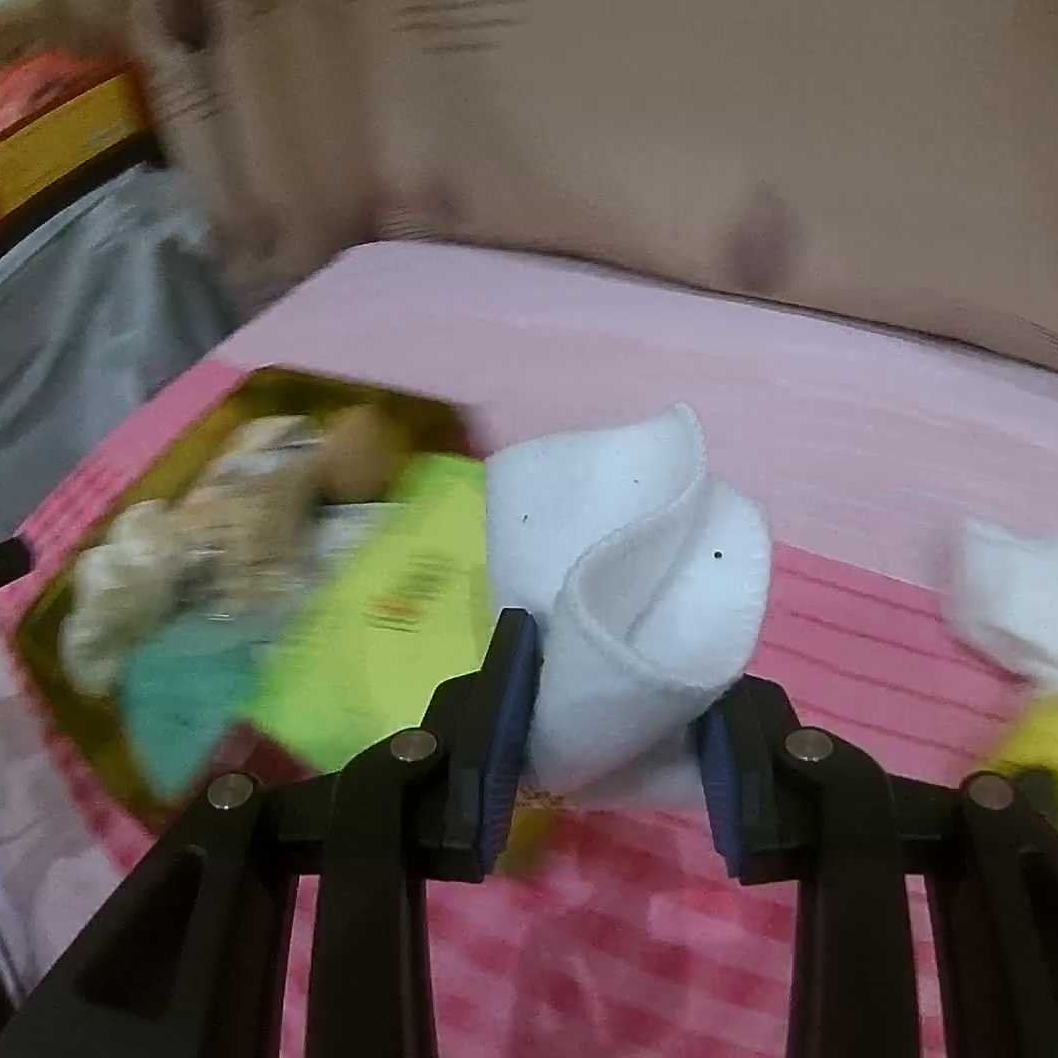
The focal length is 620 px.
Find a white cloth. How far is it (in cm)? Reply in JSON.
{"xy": [639, 562], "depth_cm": 10.2}
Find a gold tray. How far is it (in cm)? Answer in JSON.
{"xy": [277, 391], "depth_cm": 35.1}
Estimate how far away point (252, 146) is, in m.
0.468
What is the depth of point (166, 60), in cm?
40.8
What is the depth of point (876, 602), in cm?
25.0
